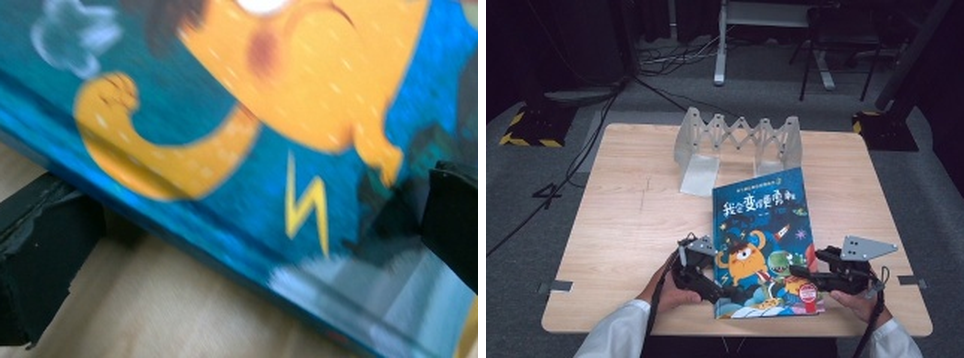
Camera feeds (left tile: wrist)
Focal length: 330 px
[request] From the cover at <281, 112>, how far is the spot at <187, 82>?
[1] 1.3cm
[2] 2.6cm
[reply] [2] 2.6cm
[request] At what distance from the camera does the cover at <281, 112> appear?
[1] 5.7cm
[2] 8.6cm
[reply] [2] 8.6cm
[request] I'd like to know the distance between the spot at <459, 237> and the spot at <340, 326>.
[1] 6.4cm
[2] 3.8cm
[reply] [2] 3.8cm
[request] How far does the spot at <157, 40> lie from the point of view of this shot?
[1] 20.0cm
[2] 12.5cm
[3] 7.8cm
[reply] [3] 7.8cm
[request] Estimate depth: the spot at <459, 237>.
[1] 21.8cm
[2] 15.6cm
[3] 7.9cm
[4] 11.1cm
[reply] [3] 7.9cm
[request] What's the distance from my viewpoint to the spot at <232, 226>?
[1] 31.4cm
[2] 61.8cm
[3] 16.0cm
[4] 8.1cm
[reply] [4] 8.1cm
[request] The spot at <232, 226> to the spot at <340, 57>, how far?
[1] 2.2cm
[2] 3.6cm
[3] 5.7cm
[4] 1.4cm
[reply] [3] 5.7cm
